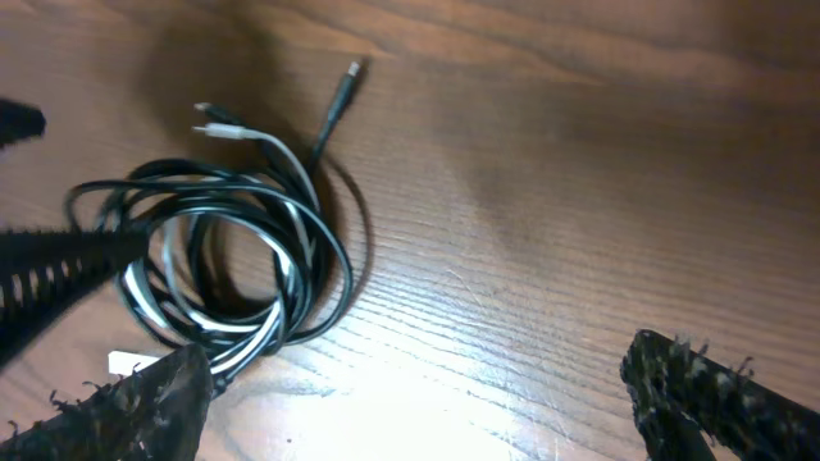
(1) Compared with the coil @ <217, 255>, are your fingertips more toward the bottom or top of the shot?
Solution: bottom
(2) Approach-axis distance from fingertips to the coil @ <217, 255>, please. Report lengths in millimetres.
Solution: 147 millimetres
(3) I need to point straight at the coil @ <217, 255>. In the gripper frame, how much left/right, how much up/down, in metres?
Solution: 0.114 metres to the left / 0.047 metres down
